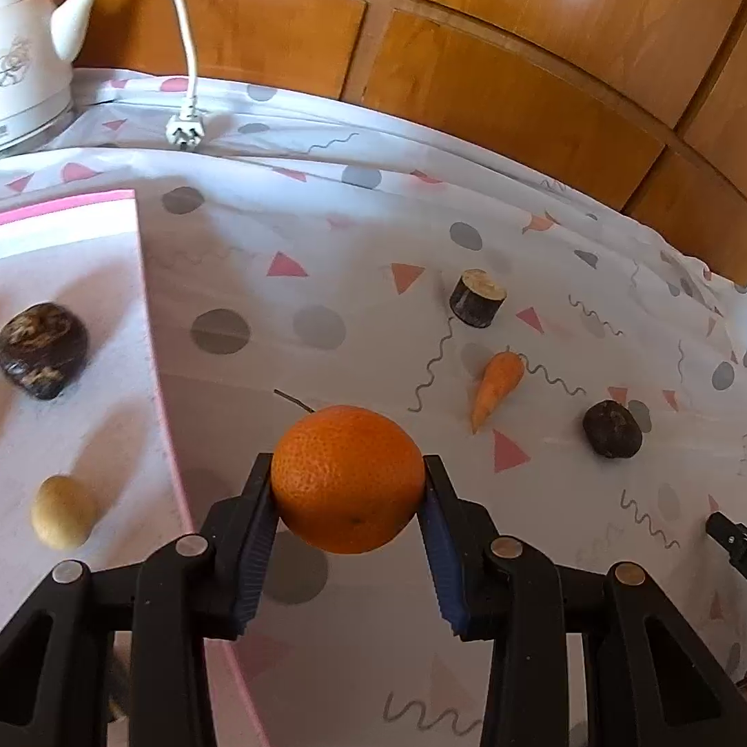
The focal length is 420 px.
If the camera's far clipping plane were pulled steadily inward, which of the dark lumpy fruit at pixel (41, 348) or the orange at pixel (348, 478) would get clipped first? The dark lumpy fruit
Which way would a fan aimed from the orange at pixel (348, 478) at the dark lumpy fruit at pixel (41, 348) push the air, left or right as seen by the camera? Left
After turning the picture upside down, would the dark lumpy fruit at pixel (41, 348) end up nearer the bottom edge than the orange at pixel (348, 478)? Yes
Imagine walking toward the camera from a point far beyond both objects along its line of sight. Which would you reach second, the orange at pixel (348, 478) or the dark lumpy fruit at pixel (41, 348)? The orange
Which way do you tap the dark lumpy fruit at pixel (41, 348), left or right in this view, to open the gap between it and the orange at pixel (348, 478)? Left
